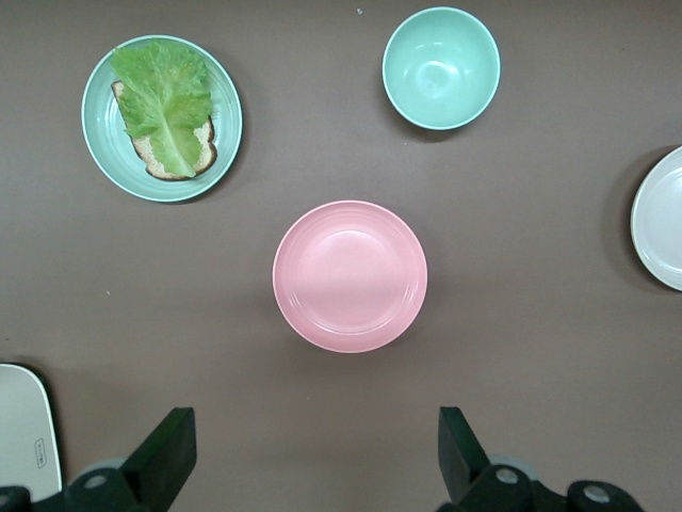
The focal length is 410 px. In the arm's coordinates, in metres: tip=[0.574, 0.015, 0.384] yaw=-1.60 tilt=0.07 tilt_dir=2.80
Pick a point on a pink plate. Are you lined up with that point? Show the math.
Pink plate: pixel (348, 271)
Spot straight below the gripper: (342, 262)
Error right in the image ≈ 0.008 m
Error up in the image ≈ -0.012 m
Image right, in the arm's axes = (cos(yaw), sin(yaw)) = (cos(-1.60), sin(-1.60)) = (-0.029, -1.000)
Image up, in the arm's axes = (-sin(yaw), cos(yaw)) = (1.000, -0.029)
Move = error right * image right + error up * image up = 0.008 * (-0.029, -1.000) + (-0.012) * (1.000, -0.029) = (-0.012, -0.008) m
Target = tip + move = (0.574, 0.015) + (-0.012, -0.008) = (0.562, 0.007) m
Distance to move = sqrt((-0.012)^2 + (-0.008)^2) = 0.014 m
Lined up (within 0.02 m)? 0.014 < 0.02, so yes
